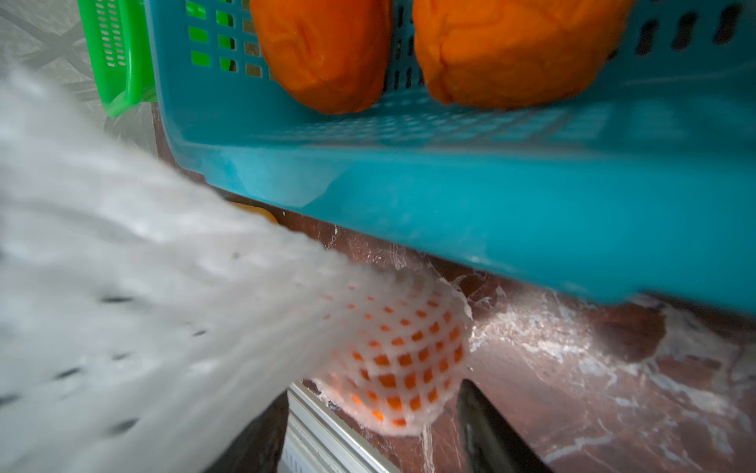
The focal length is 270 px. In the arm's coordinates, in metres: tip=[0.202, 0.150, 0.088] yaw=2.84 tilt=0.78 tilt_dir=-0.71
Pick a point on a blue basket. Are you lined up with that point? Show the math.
Blue basket: pixel (594, 196)
Spot straight below the gripper: (466, 311)
Gap right in the image: about 0.055 m
Gap up in the image: about 0.066 m
Image right, in the arm's axes = (cos(yaw), sin(yaw)) = (cos(2.84), sin(2.84)) = (-0.955, 0.297)
Image up, in the arm's axes = (-sin(yaw), cos(yaw)) = (-0.297, -0.955)
Move = gap right * image right + gap up * image up = 0.055 * (-0.955, 0.297) + 0.066 * (-0.297, -0.955) = (-0.072, -0.047) m
Goal = tip + move = (0.202, 0.150) + (-0.072, -0.047) = (0.130, 0.103) m
Distance to move = sqrt((-0.072)^2 + (-0.047)^2) = 0.086 m
Lined up (within 0.02 m)? 0.086 >= 0.02, so no
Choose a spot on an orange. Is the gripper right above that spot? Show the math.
Orange: pixel (324, 40)
Spot straight below the gripper: (466, 311)
Gap right in the image: about -0.047 m
Gap up in the image: about 0.127 m
Image right, in the arm's axes = (cos(yaw), sin(yaw)) = (cos(2.84), sin(2.84)) = (-0.955, 0.297)
Image up, in the arm's axes = (-sin(yaw), cos(yaw)) = (-0.297, -0.955)
Move = gap right * image right + gap up * image up = -0.047 * (-0.955, 0.297) + 0.127 * (-0.297, -0.955) = (0.007, -0.135) m
Goal = tip + move = (0.202, 0.150) + (0.007, -0.135) = (0.209, 0.015) m
Distance to move = sqrt(0.007^2 + (-0.135)^2) = 0.135 m
Lined up (within 0.02 m)? 0.135 >= 0.02, so no
